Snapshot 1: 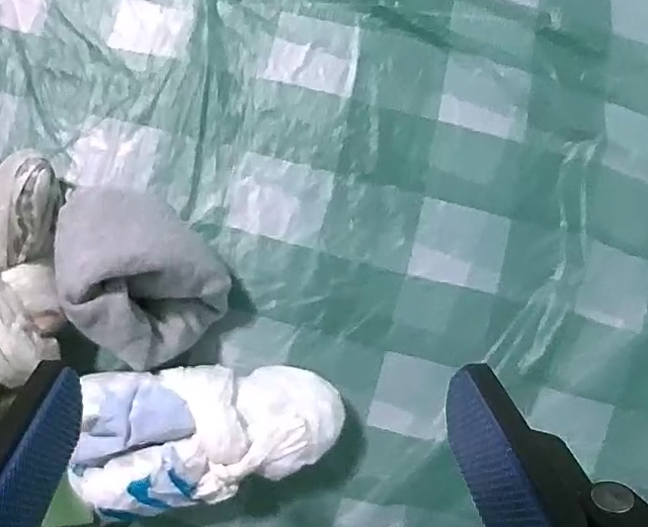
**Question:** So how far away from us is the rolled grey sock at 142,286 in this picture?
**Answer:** 0.183 meters

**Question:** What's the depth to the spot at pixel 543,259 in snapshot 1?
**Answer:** 0.217 meters

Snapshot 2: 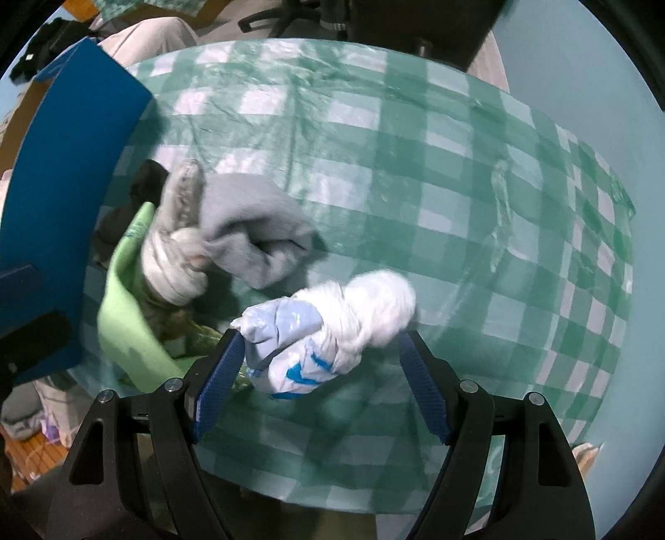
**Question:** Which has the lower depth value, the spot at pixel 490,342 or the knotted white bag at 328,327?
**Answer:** the knotted white bag at 328,327

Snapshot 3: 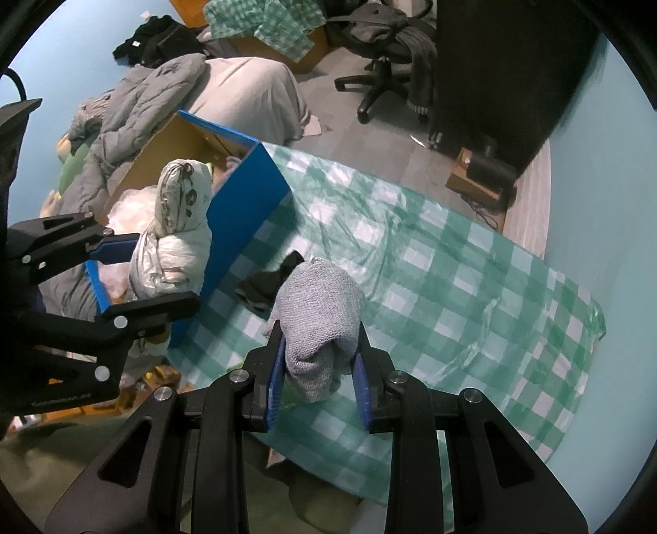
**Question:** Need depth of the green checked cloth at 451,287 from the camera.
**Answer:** 0.264 meters

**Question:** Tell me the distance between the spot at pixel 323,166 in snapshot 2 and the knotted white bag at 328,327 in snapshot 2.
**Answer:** 0.097 meters

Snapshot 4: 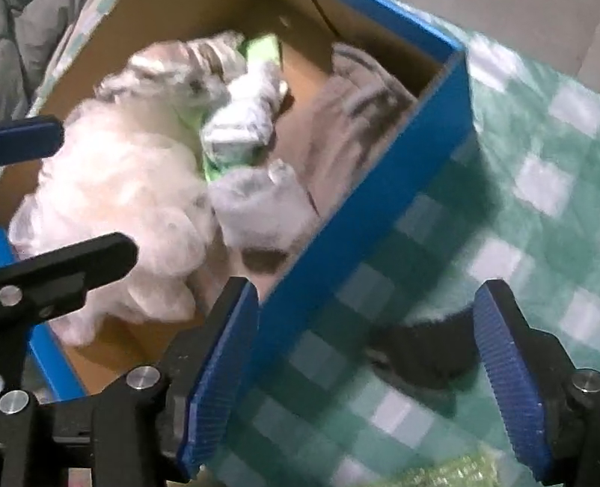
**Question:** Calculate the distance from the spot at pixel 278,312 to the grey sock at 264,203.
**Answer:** 0.057 meters

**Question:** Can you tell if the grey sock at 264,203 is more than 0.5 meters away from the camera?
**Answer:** no

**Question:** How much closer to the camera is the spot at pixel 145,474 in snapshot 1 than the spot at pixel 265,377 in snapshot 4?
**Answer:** 0.137 meters

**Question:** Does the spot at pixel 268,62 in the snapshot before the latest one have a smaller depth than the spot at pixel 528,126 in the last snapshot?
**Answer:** no

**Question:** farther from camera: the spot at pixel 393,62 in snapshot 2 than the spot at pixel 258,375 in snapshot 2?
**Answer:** yes

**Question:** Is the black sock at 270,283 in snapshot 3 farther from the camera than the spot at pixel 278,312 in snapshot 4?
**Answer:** yes

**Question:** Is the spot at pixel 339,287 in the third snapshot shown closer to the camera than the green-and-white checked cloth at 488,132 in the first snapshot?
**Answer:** yes

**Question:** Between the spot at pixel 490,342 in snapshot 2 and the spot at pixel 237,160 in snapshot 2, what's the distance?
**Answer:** 0.207 meters

